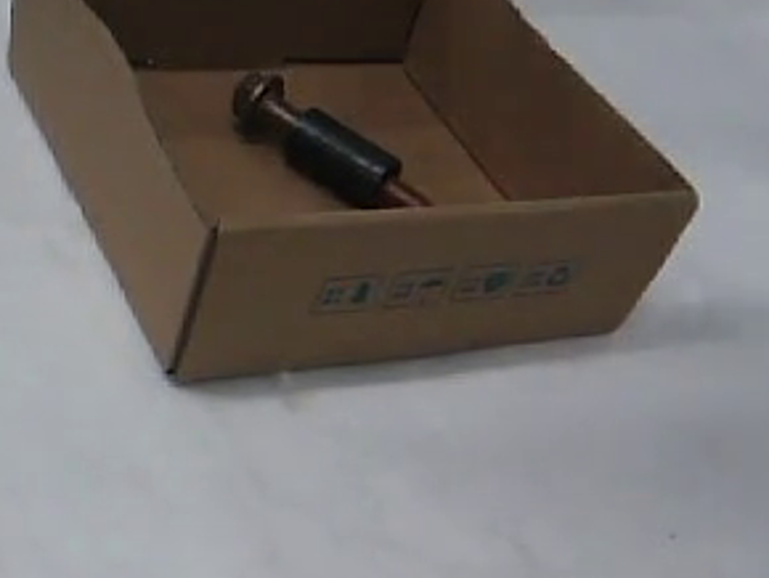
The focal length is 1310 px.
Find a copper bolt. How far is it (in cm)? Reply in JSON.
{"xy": [263, 115], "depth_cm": 40.6}
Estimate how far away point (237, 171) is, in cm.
39.7
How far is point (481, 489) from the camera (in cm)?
33.0
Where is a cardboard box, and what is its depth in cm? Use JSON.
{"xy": [147, 11], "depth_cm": 40.5}
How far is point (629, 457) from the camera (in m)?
0.352
